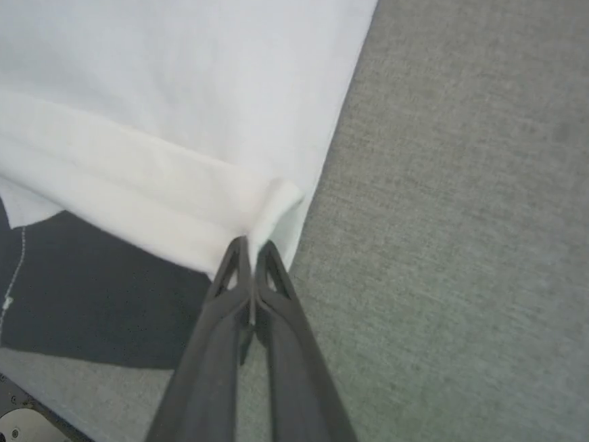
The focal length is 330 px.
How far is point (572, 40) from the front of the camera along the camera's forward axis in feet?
0.398

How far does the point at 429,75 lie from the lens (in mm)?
121

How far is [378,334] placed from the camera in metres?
0.109

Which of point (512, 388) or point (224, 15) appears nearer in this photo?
point (512, 388)

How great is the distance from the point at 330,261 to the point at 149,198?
2.74 inches

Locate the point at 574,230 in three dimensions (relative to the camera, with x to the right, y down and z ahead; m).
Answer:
(0.082, 0.003, 0.110)

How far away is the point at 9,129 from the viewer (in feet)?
0.413

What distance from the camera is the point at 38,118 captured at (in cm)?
12.6

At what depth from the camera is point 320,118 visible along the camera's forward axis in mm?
120

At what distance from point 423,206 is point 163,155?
9.2 cm

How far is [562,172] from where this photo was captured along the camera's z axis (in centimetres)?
11.3

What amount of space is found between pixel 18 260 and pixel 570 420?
0.645ft

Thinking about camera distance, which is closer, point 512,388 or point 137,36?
point 512,388

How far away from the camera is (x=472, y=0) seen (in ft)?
0.415

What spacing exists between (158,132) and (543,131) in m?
0.131

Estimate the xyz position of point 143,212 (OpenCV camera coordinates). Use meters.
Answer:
(-0.057, -0.003, 0.118)

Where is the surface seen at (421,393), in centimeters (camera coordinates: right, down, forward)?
(3.7, 5.1, 10.5)

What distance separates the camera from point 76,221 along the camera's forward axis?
12.3cm

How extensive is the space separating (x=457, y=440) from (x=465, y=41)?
12.7 centimetres

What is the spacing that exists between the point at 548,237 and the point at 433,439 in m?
0.069
